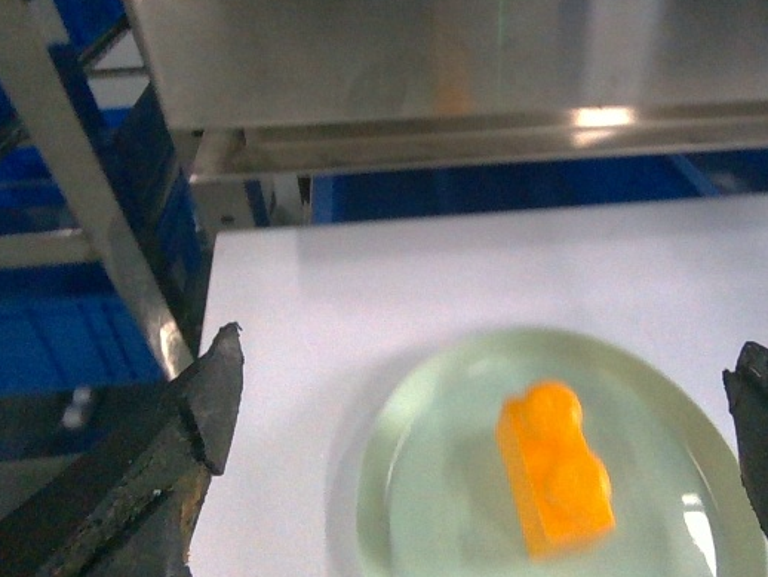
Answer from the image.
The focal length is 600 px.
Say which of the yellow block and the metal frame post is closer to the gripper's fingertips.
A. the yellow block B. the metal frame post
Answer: A.
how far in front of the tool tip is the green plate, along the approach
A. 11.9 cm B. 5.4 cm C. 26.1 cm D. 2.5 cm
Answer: A.
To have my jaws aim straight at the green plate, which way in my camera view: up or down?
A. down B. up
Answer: A.
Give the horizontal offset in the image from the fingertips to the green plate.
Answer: left by 0.8 cm
